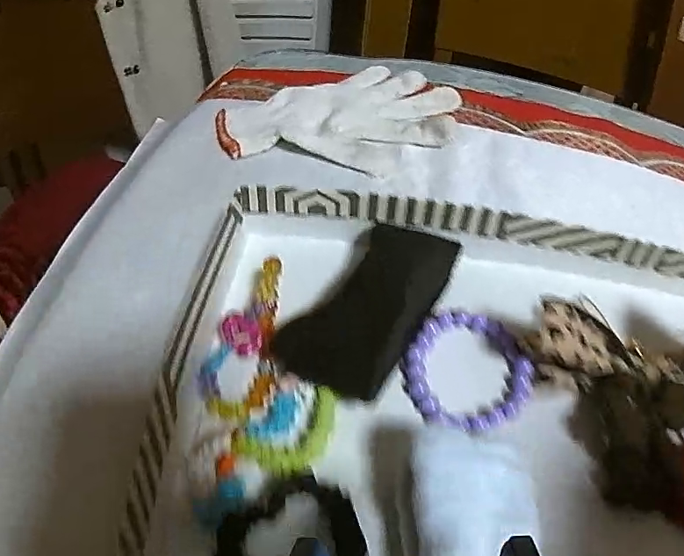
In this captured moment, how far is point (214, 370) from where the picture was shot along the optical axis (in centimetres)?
24.6

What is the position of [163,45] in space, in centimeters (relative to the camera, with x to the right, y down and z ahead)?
(-29.4, -39.2, 79.5)

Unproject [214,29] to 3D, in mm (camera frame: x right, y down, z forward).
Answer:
(-214, -416, 806)

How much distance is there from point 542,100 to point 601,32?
0.46 m

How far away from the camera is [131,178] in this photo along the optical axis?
0.38 m

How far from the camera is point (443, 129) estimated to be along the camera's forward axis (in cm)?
38.9

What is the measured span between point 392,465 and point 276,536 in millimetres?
59

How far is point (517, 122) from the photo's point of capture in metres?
0.44

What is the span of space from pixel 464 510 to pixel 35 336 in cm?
24.8

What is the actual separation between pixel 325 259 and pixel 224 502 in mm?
149

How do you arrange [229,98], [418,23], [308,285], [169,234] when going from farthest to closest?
[418,23], [229,98], [169,234], [308,285]

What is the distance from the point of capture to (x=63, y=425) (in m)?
0.23

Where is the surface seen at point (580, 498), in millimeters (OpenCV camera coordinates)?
(106, 95, 208)

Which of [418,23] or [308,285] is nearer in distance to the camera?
[308,285]

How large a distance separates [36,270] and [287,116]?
57.9cm

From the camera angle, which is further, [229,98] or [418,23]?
[418,23]

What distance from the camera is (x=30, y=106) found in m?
0.84

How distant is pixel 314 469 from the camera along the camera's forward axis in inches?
8.55

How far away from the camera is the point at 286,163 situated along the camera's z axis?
376 millimetres

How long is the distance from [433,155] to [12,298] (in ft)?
2.20

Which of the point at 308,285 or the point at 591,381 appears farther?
the point at 308,285

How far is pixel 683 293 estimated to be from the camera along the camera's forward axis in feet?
0.97

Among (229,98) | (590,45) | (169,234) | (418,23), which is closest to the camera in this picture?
(169,234)
